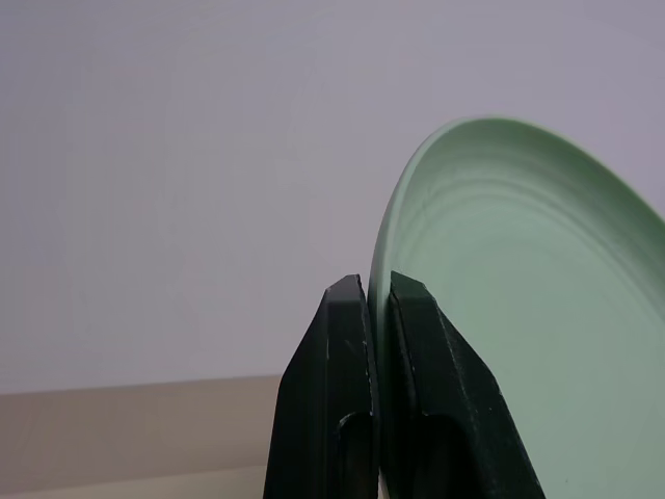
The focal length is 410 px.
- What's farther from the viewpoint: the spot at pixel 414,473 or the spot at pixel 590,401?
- The spot at pixel 590,401
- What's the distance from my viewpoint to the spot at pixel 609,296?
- 176 mm
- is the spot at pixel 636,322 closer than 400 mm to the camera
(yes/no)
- Yes
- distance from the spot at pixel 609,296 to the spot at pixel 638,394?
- 41 mm
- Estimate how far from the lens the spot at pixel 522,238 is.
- 159 mm
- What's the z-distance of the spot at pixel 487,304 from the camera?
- 139 mm
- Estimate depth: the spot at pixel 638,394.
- 158 mm
